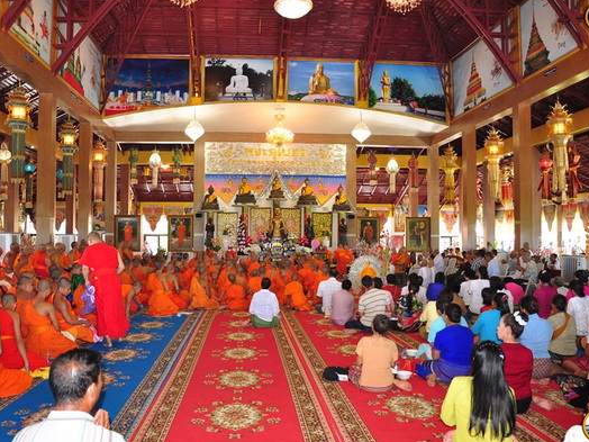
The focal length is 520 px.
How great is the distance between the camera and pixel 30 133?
57.2 feet

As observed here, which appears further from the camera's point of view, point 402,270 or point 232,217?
point 232,217

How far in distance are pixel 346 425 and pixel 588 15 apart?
9336 millimetres

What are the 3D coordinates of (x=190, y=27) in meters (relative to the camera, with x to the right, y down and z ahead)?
(-2.99, -5.55, 14.78)

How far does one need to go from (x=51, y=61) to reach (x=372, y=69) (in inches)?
379

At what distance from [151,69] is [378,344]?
14.5 metres

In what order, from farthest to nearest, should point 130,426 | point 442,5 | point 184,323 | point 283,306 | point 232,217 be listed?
point 232,217, point 442,5, point 283,306, point 184,323, point 130,426

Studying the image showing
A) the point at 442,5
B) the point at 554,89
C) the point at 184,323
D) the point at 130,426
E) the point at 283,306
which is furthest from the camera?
the point at 442,5

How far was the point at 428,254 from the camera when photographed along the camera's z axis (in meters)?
14.2

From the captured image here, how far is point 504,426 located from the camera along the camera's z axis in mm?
2680

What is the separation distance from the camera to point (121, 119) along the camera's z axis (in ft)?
54.6

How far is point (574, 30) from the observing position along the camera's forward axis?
10.4 m

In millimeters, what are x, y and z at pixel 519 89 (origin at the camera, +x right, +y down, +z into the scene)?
(5521, -3224, 12828)

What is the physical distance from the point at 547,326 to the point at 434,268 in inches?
279

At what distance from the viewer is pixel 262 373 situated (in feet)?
17.0

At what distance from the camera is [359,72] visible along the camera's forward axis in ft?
55.6

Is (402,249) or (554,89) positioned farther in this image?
(402,249)

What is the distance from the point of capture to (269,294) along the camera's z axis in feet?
24.8

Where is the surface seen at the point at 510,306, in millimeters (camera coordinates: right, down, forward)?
(2629, 1039, 6357)

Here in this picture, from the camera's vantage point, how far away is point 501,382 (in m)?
2.71

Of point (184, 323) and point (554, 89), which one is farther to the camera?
point (554, 89)

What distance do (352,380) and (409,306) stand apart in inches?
133

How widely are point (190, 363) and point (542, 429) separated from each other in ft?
11.1
